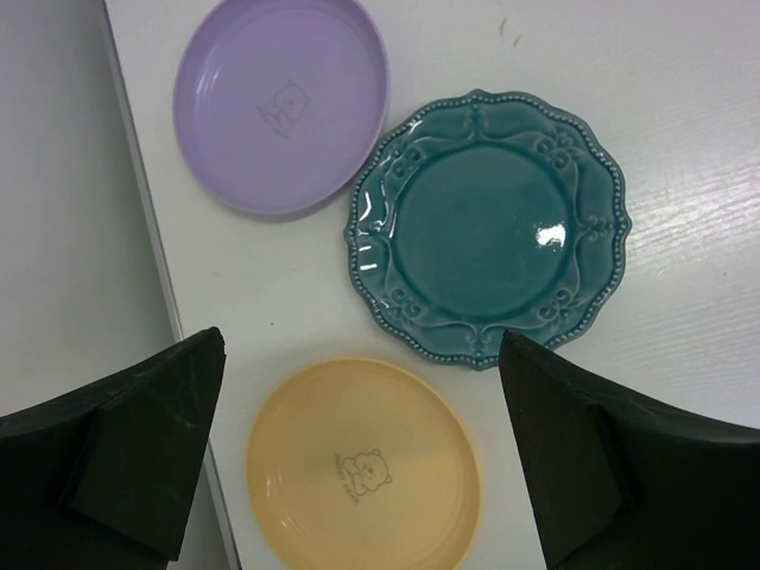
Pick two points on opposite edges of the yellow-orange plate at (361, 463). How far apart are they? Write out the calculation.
Actual size ≈ 19.2 cm
Edges: (247, 464), (476, 464)
Size in the image = 476 - 247 = 229 px
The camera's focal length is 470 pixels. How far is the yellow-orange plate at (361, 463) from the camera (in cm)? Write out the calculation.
Depth = focal length · actual size / size in the image = 470 · 19.2 / 229 = 39.4 cm
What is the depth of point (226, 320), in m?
0.424
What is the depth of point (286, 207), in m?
0.399
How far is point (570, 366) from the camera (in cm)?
11.0
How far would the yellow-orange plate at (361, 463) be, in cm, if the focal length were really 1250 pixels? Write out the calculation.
Depth = focal length · actual size / size in the image = 1250 · 19.2 / 229 = 104.8 cm
